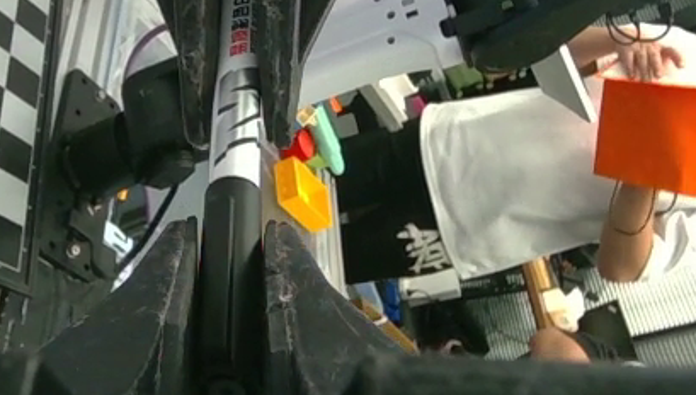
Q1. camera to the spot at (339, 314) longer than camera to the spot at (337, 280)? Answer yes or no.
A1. No.

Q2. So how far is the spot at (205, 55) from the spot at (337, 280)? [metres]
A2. 0.974 meters.

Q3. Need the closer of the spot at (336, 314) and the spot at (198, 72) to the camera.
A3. The spot at (336, 314).

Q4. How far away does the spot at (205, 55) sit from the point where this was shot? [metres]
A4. 0.155 meters.

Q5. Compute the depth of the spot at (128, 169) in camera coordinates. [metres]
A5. 0.583 meters.

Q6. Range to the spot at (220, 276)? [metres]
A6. 0.104 meters.

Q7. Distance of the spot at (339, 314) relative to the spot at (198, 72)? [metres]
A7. 0.080 meters.

